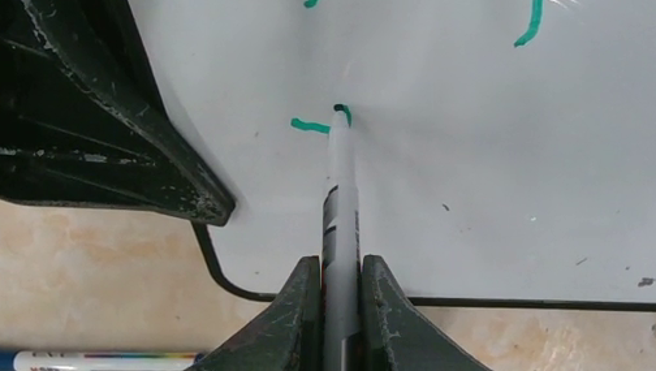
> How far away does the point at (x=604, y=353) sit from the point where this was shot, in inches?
9.9
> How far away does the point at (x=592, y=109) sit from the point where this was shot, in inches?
6.8
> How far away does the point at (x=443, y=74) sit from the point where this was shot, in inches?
6.7
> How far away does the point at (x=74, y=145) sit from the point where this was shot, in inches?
7.4
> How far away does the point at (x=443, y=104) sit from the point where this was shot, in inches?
7.0
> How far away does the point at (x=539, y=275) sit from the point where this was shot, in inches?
9.0
